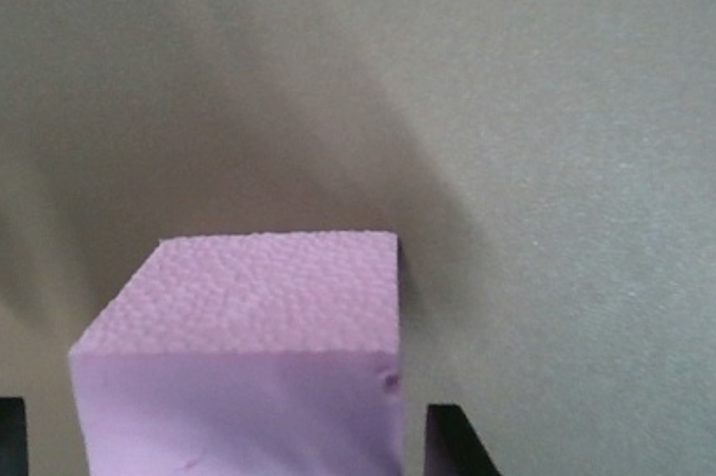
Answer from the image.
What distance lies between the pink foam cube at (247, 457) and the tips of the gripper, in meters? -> Around 0.04 m to the pink foam cube at (247, 457).
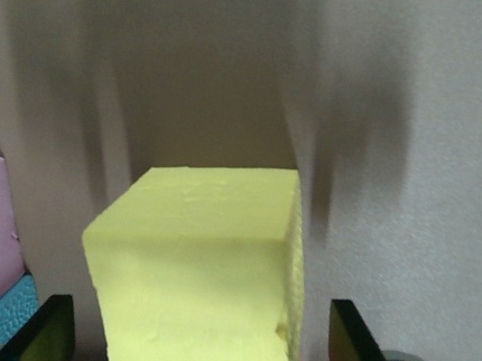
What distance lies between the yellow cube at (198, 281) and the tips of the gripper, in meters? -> Around 0.05 m to the yellow cube at (198, 281).
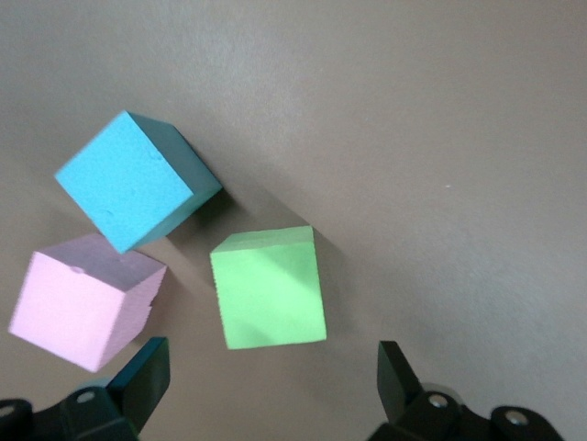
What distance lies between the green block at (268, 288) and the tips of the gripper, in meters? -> Around 0.05 m to the green block at (268, 288).
